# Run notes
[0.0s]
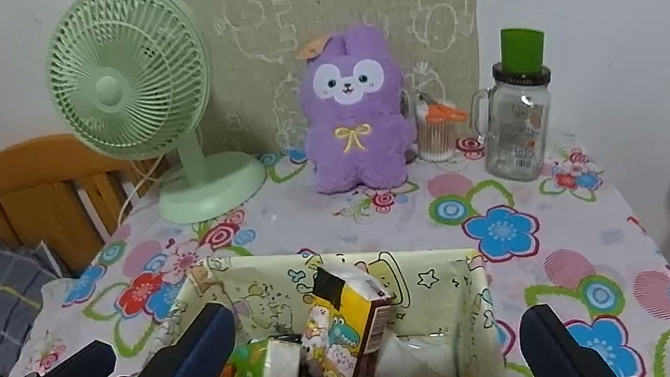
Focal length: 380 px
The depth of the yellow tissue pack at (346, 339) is 19.7 cm.
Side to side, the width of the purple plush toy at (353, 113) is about 12.4 cm.
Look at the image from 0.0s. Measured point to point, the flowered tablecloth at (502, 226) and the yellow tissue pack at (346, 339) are 25.0 cm apart.
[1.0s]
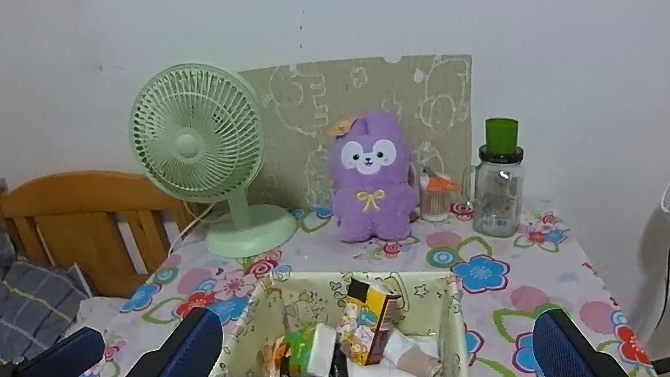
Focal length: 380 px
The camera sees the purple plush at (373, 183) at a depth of 59.4 cm.
